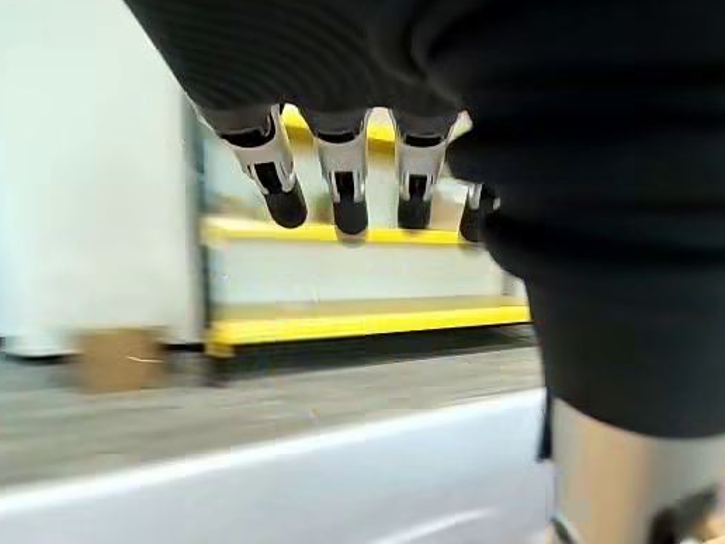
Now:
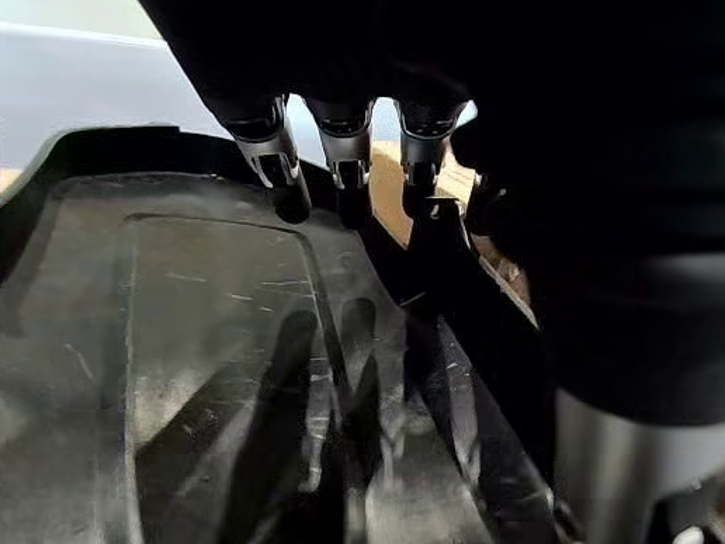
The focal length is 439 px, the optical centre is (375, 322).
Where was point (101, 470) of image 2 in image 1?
out of view
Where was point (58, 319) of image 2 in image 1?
out of view
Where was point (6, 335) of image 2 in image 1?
out of view
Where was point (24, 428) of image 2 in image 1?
out of view
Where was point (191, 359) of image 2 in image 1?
out of view
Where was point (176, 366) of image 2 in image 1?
out of view
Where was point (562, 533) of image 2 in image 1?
on the gripper
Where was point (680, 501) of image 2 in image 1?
on the gripper
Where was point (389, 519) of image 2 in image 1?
out of view
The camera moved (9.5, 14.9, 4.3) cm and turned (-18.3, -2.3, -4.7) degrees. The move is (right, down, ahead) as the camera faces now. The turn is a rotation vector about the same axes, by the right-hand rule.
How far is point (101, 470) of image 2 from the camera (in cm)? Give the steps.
In image 1: out of view, so can't triangulate
Estimated depth ≈ 13.2 cm
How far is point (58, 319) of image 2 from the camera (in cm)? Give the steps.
In image 1: out of view, so can't triangulate
Estimated depth ≈ 18.3 cm
